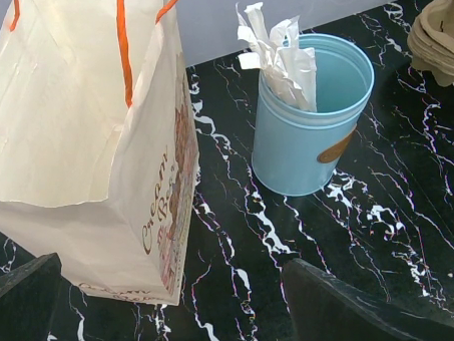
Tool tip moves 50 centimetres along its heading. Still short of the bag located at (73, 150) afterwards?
no

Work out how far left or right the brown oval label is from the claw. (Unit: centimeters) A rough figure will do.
17 centimetres to the right

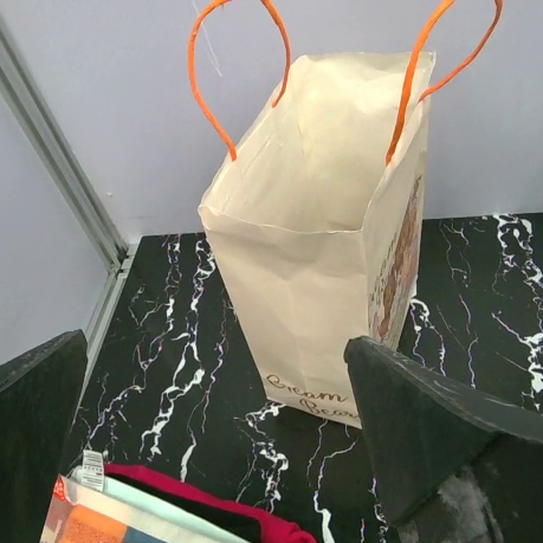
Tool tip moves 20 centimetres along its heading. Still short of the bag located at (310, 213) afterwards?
yes

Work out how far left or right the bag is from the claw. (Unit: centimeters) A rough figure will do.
10 centimetres to the right

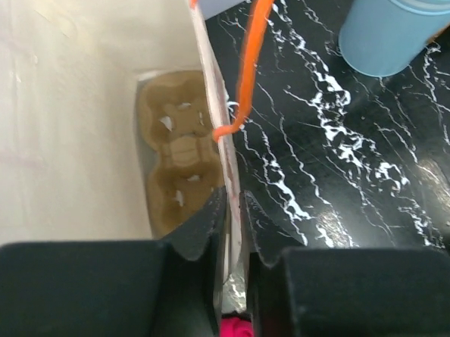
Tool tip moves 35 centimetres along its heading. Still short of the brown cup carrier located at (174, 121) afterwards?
no

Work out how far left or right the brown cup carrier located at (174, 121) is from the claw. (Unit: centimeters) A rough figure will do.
8 centimetres to the left

